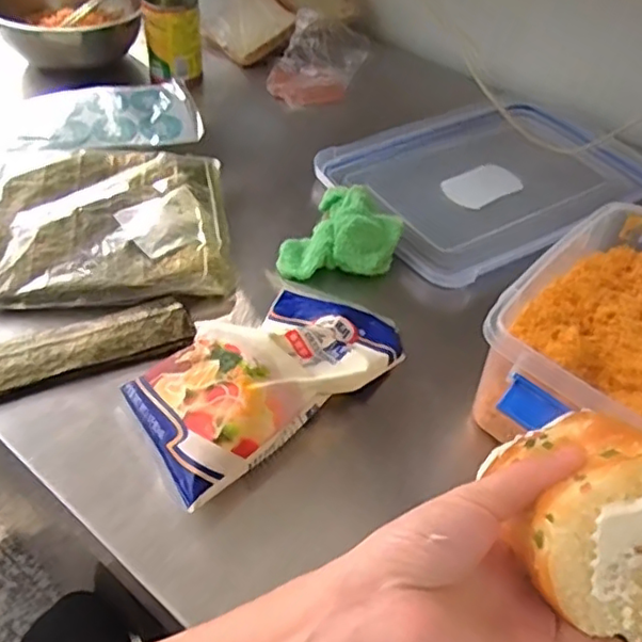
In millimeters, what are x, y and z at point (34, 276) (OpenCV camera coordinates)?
(-262, -40, 587)

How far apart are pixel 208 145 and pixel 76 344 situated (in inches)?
12.20

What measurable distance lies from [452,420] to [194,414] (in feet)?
0.680

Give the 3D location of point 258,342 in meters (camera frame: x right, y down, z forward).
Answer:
(-0.050, 0.017, 0.514)

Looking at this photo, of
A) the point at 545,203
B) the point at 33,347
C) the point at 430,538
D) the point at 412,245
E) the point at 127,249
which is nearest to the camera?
the point at 430,538

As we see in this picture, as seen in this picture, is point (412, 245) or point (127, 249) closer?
point (127, 249)

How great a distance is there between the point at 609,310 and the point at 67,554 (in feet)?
3.714

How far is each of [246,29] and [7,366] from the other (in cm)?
67.3

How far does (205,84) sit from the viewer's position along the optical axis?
38.53 inches

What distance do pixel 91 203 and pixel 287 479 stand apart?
0.352 meters

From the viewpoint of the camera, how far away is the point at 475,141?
32.69 inches

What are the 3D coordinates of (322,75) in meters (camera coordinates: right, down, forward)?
(0.002, -0.337, 0.889)

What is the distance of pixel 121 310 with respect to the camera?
582 millimetres

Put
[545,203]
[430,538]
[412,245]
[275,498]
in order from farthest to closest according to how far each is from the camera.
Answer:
[545,203] > [412,245] > [275,498] > [430,538]

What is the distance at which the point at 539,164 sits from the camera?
2.660ft

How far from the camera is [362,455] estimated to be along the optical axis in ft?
1.669

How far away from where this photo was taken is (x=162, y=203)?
2.142 ft

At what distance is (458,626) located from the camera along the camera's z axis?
0.259 meters

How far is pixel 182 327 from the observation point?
1.893ft

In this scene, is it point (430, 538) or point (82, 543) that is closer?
point (430, 538)

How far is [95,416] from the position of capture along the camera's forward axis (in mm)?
514

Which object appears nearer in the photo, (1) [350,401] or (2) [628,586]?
(2) [628,586]

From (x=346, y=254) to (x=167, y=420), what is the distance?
0.819 ft
